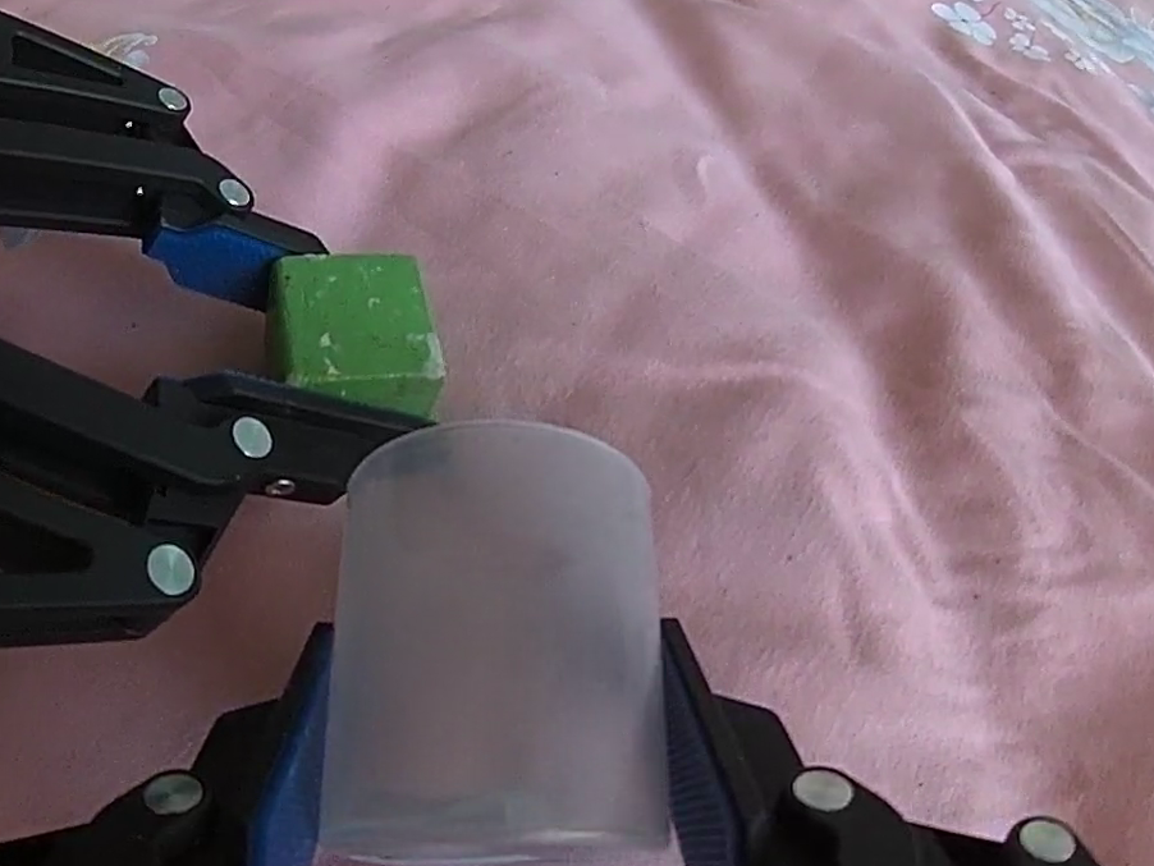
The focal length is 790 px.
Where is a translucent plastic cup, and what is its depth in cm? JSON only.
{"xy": [498, 654], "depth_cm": 9.1}
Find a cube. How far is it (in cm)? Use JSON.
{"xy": [355, 330], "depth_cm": 13.8}
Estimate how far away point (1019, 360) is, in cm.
16.1
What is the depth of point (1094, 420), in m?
0.151
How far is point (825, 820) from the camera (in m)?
0.067
